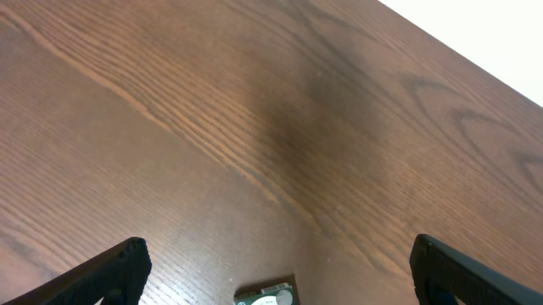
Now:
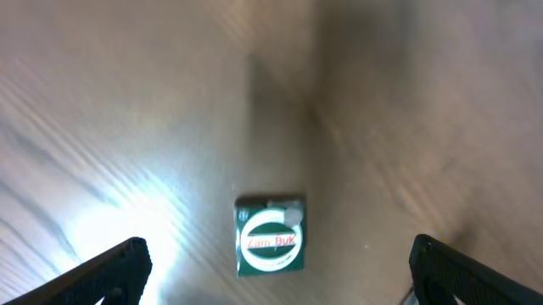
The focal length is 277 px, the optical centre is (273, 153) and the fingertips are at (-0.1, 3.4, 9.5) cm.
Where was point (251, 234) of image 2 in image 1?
out of view
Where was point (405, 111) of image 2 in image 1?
[363, 184]
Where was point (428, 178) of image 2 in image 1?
[398, 236]
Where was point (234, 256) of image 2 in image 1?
out of view
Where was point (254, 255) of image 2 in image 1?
out of view
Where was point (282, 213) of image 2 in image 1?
[274, 297]
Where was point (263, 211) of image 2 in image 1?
[258, 299]
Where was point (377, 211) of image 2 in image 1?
[360, 277]
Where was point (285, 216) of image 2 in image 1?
[277, 300]
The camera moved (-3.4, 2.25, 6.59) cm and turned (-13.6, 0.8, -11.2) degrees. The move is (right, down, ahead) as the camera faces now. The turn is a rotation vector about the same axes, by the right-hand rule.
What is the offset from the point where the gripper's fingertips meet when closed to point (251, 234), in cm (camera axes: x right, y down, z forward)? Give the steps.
Same point in image 1: out of view, so can't triangulate
Depth by eye ≈ 24.7 cm
Right of the camera = (x − centre x) × depth / focal length = (251 − 273) × 24.7 / 277 = -2.0 cm
Down from the camera = (y − centre y) × depth / focal length = (234 − 153) × 24.7 / 277 = 7.2 cm
From the fingertips = (right, down, depth) − fingertips = (-2.0, 7.2, 24.7) − (-0.1, 3.4, 9.5) = (-1.9, 3.8, 15.2) cm
If I closed now, would that point be between the fingertips? no
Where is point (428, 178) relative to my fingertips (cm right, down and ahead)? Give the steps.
Same point in image 1: (398, 236)
Lens distortion: small
With the camera's turn undone = (398, 236) rotated by (13.6, -0.8, 11.2) degrees = (376, 189)
Parallax in x = 376 − 428 = -52 px
Pixels from centre = 376 − 273 = 103 px
Depth = (focal length × move right − pixels from centre × move ahead) / parallax = (277 × (-3.4) − 103 × 6.59) / (-52) = (-941.8 − 678.77) / (-52) = -1620.57 / (-52) = 31.2 cm
Right of the camera = (x − centre x) × depth / focal length = (428 − 273) × 31.2 / 277 = 17.5 cm
Down from the camera = (y − centre y) × depth / focal length = (178 − 153) × 31.2 / 277 = 2.8 cm
From the fingertips = (right, down, depth) − fingertips = (17.5, 2.8, 31.2) − (-0.1, 3.4, 9.5) = (17.6, -0.6, 21.7) cm
If I closed now, would that point be between the fingertips? no
